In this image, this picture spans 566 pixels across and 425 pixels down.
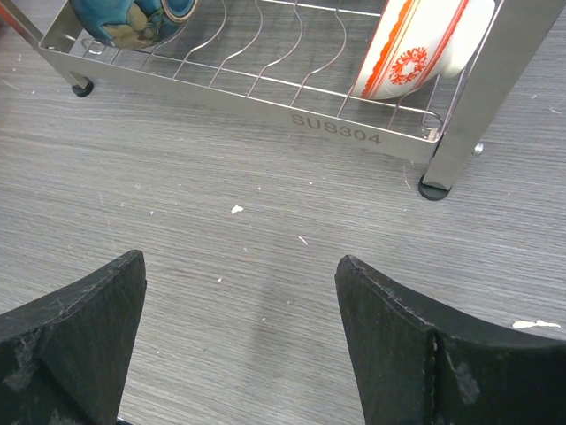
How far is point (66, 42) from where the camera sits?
1.199 feet

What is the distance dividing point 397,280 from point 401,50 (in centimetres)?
15.9

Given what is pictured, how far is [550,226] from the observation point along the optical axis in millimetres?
290

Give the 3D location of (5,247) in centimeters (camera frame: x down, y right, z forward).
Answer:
(3.6, -28.3, 36.3)

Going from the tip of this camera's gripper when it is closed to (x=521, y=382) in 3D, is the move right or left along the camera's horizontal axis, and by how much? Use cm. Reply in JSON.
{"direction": "right", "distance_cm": 4.9}

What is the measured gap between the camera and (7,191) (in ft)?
1.270

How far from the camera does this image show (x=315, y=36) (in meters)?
0.378

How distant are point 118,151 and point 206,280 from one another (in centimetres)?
16.9

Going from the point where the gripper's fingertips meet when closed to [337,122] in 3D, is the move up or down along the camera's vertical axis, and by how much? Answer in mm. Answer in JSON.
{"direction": "up", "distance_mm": 80}

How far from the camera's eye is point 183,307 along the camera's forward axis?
31.3 centimetres

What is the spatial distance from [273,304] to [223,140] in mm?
160

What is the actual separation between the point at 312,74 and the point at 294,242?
0.162m

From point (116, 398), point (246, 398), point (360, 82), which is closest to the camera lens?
point (116, 398)

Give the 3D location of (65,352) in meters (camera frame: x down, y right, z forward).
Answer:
(0.031, -0.048, 0.079)

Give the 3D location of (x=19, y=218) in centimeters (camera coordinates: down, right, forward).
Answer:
(0.6, -27.4, 37.2)

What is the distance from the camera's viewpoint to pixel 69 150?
15.36 inches

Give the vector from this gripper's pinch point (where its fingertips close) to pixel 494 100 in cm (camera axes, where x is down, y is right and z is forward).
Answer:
(-7.6, 12.1, 5.1)

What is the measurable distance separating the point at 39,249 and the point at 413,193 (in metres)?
0.350

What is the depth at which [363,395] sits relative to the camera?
0.119m

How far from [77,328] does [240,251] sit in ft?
0.777

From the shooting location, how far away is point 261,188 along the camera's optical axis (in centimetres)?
33.7

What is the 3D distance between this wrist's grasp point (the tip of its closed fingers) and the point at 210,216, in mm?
195

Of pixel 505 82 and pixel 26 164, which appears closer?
pixel 505 82

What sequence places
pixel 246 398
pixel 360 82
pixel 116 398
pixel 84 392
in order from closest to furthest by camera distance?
1. pixel 84 392
2. pixel 116 398
3. pixel 360 82
4. pixel 246 398

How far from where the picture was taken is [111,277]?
0.110 metres

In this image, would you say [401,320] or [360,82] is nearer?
[401,320]

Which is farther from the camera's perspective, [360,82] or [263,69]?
[263,69]
